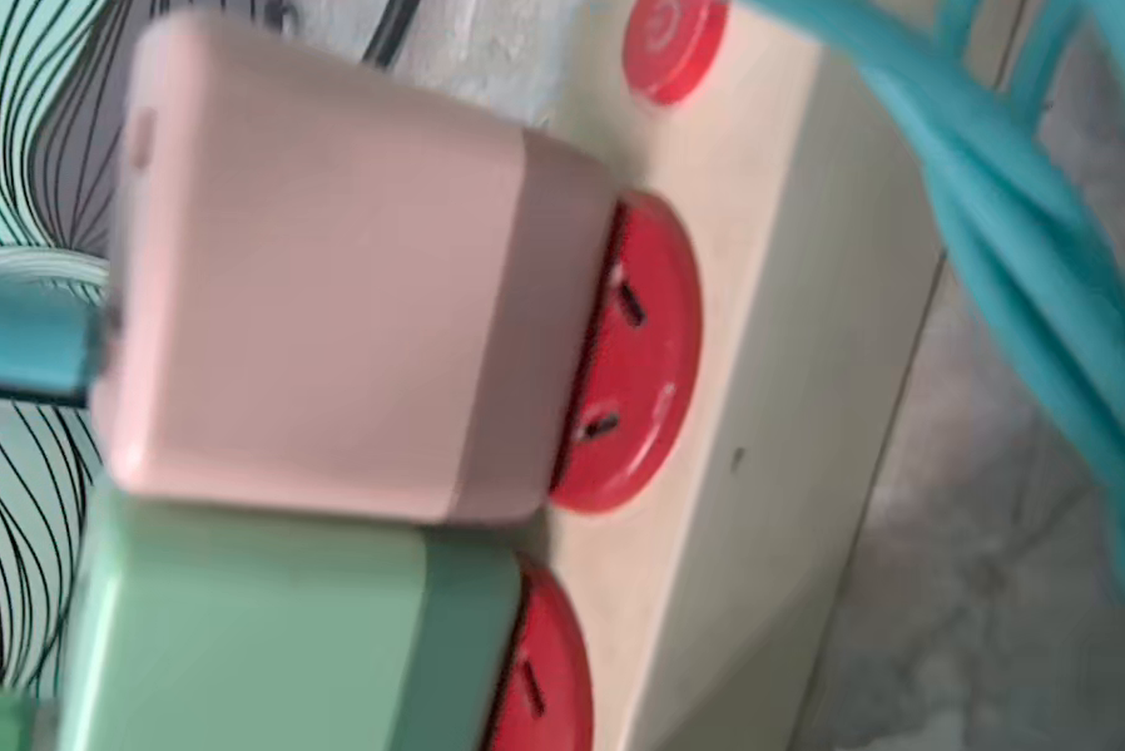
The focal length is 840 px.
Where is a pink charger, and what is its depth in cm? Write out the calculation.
Location: (357, 265)
Opposite edges: (116, 247), (596, 307)
Apparent size = √((596 − 116)² + (307 − 247)²) = 484 px
True size ≈ 4.6 cm
Depth = focal length × true size ÷ apparent size = 840 × 4.6 ÷ 484 = 8.0 cm
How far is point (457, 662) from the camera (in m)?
0.098
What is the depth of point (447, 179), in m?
0.083
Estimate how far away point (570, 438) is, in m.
0.093
